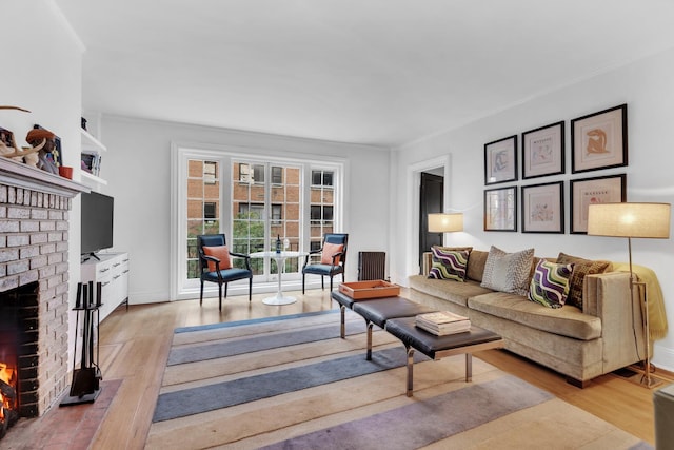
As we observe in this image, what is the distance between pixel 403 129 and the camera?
4797mm

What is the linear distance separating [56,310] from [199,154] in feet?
10.4

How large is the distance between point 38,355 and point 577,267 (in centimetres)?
374

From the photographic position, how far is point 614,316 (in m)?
2.33

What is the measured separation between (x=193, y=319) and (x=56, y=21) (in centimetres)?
290

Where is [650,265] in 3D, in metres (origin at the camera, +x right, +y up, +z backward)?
(2.51, -0.32, -2.61)

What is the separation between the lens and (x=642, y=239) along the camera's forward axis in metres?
2.66

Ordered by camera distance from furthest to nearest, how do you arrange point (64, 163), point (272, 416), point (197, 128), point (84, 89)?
point (197, 128) > point (84, 89) > point (64, 163) > point (272, 416)

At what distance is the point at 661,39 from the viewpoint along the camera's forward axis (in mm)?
2443

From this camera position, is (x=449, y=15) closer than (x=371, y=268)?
Yes

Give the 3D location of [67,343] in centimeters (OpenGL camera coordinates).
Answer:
(-187, -82, -226)

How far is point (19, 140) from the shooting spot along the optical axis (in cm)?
185

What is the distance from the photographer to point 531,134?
3.54m

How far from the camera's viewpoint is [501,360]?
2.66 metres

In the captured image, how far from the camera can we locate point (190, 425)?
179cm

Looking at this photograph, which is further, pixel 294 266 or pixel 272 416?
pixel 294 266

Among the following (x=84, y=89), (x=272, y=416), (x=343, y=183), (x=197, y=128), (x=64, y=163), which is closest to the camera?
(x=272, y=416)

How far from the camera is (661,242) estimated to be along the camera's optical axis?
8.34 feet

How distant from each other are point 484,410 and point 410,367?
1.57 feet

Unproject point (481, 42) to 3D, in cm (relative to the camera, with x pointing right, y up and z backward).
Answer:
(111, 140, -249)

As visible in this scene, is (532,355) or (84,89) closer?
(532,355)

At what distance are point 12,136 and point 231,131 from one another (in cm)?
336

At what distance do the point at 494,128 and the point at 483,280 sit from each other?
1895 millimetres
